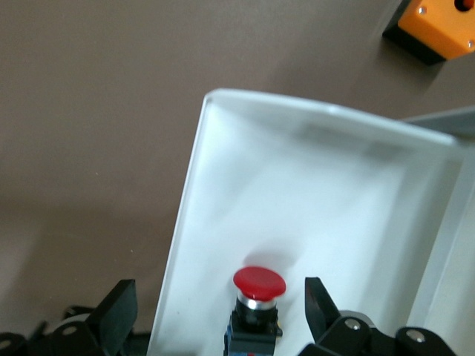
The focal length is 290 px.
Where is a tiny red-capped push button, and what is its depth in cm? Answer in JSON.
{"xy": [258, 284], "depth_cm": 19.8}
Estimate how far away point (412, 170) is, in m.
0.219
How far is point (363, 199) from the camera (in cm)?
22.7
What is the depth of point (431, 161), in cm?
21.3
